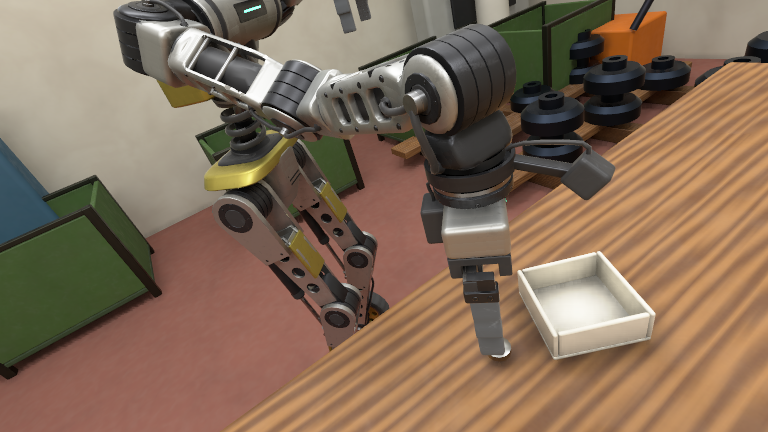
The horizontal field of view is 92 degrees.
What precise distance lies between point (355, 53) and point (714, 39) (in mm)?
2776

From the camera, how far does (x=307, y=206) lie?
1.109m

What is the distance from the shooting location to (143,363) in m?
1.757

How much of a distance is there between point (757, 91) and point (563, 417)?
2.869 feet

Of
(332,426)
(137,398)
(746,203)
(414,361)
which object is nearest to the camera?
(332,426)

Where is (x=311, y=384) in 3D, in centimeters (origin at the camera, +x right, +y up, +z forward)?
(-9.5, -22.0, 48.8)

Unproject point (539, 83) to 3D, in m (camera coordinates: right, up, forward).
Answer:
(1.063, 0.906, 2.558)

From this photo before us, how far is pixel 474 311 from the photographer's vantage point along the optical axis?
291 mm

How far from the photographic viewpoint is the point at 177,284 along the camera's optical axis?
2230 mm

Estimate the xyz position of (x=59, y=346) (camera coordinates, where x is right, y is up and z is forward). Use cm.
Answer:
(-176.1, -70.8, 203.1)

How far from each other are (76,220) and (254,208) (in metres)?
1.575

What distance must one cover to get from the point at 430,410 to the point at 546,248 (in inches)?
12.01

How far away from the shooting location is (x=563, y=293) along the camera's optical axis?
497 millimetres

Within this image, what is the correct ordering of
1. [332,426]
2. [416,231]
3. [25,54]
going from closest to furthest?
[332,426] → [416,231] → [25,54]

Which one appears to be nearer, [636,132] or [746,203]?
[746,203]

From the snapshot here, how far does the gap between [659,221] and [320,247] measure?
178.7 centimetres

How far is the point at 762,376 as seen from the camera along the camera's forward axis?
36.5 cm

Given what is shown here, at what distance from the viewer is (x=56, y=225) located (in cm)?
180.1

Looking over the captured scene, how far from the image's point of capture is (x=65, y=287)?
1.908 m

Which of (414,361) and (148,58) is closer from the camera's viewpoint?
(414,361)

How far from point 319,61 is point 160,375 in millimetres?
2524

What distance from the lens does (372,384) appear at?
1.527 feet
